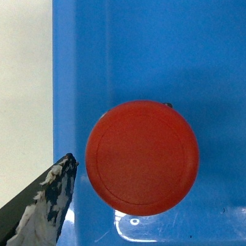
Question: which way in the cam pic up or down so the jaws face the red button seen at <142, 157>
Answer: up

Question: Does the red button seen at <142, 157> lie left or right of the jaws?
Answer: left

